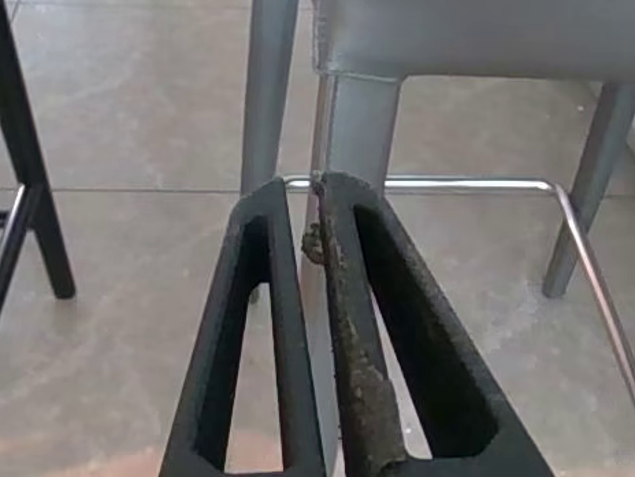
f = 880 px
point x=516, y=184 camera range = 111 centimetres.
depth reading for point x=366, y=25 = 44 centimetres.
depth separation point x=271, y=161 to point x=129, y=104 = 47 centimetres.
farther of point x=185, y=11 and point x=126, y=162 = Point x=185, y=11.
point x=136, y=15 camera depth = 168 centimetres.
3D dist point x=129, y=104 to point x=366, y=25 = 106 centimetres.
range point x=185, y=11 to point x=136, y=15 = 10 centimetres.
